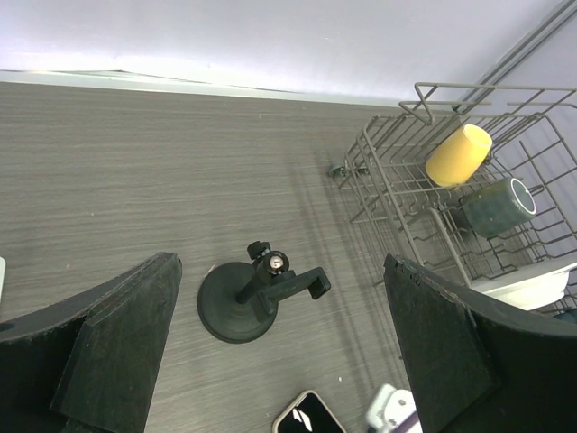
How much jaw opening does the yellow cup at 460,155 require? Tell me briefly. Roughly 0.076 m.
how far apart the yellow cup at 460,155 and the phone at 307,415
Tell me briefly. ~0.487 m
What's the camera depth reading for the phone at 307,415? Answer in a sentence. The camera is 0.455 m from the phone at 307,415.
